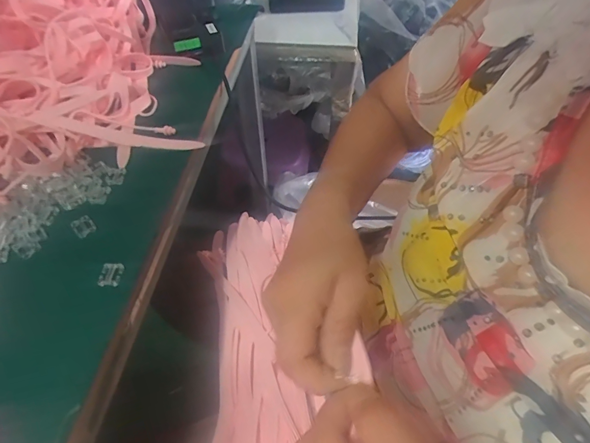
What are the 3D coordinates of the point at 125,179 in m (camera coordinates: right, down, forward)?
(-0.167, -0.042, 0.357)

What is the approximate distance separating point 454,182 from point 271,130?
0.775m

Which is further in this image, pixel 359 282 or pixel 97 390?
pixel 97 390

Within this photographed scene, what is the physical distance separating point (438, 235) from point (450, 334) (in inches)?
2.43

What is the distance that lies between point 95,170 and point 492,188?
351mm

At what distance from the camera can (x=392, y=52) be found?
83.5cm

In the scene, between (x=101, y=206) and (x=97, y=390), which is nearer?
(x=97, y=390)

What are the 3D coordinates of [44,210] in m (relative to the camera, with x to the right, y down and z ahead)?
(-0.229, -0.010, 0.329)

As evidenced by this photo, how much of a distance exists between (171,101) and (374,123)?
284mm

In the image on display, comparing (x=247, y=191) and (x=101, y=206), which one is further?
(x=247, y=191)

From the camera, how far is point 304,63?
0.689 metres

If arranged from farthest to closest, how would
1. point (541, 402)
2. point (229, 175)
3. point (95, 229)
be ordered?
point (229, 175), point (95, 229), point (541, 402)

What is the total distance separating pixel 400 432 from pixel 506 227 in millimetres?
118

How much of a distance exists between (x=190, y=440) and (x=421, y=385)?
0.822 feet

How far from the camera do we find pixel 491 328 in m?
0.196

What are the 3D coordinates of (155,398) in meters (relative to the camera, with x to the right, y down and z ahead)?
(-0.199, 0.253, 0.515)

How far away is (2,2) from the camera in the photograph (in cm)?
40.3

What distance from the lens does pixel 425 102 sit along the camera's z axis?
286 mm

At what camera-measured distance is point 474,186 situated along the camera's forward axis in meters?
0.215

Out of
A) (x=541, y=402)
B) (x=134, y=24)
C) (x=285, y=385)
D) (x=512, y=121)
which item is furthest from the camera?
(x=134, y=24)

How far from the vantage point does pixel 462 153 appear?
22.6 cm

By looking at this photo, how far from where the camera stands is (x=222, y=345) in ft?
1.393

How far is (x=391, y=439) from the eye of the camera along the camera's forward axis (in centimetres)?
16.5
